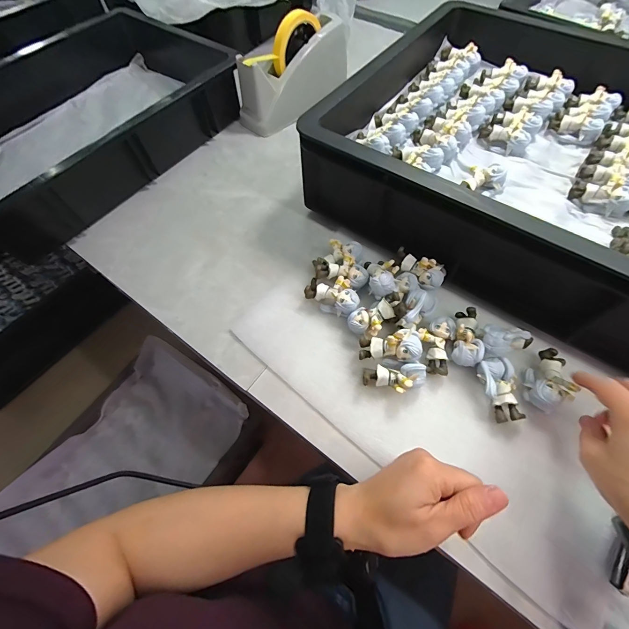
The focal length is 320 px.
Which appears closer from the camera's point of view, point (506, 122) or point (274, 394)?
point (274, 394)

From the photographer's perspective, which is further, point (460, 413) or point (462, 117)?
point (462, 117)

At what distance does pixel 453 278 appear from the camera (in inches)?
14.89

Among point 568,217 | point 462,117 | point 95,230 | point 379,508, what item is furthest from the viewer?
point 95,230

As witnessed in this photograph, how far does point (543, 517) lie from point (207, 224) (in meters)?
0.496

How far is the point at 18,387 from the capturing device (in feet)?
3.699

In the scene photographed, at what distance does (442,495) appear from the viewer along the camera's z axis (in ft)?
0.763

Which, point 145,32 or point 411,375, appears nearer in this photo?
point 411,375

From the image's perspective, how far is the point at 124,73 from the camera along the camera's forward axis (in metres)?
0.616

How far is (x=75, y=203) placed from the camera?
0.421 meters

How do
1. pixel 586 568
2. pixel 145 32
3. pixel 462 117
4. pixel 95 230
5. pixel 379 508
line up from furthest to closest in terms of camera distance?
pixel 145 32 > pixel 95 230 > pixel 462 117 > pixel 586 568 > pixel 379 508

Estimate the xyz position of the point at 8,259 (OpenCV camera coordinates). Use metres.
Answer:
(-1.098, -0.198, 1.179)

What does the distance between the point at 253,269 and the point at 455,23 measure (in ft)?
1.668

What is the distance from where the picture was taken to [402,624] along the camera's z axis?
40.4cm

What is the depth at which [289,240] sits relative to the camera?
44.0 centimetres

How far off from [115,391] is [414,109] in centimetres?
95.8

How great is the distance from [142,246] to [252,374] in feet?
0.814

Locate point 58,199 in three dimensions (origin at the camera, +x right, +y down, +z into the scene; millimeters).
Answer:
(-315, -142, 402)

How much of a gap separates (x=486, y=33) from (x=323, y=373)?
1.911 ft

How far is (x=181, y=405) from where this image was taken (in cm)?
89.8

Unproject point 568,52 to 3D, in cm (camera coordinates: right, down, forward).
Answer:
(37.0, -38.2, 45.7)

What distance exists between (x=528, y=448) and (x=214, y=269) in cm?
39.9

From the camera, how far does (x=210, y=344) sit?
0.375 m
